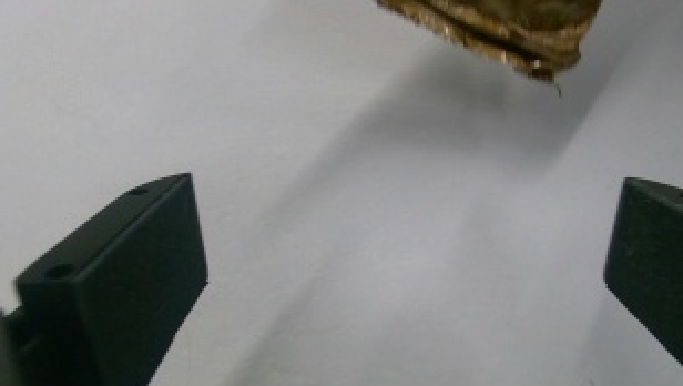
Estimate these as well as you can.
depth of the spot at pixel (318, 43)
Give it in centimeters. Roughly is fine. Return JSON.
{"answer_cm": 20}
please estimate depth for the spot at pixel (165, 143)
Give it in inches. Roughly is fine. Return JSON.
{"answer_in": 7}
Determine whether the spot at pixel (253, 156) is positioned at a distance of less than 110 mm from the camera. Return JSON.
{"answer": false}
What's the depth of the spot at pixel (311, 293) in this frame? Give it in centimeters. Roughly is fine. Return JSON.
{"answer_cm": 14}
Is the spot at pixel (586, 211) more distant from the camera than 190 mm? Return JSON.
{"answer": false}
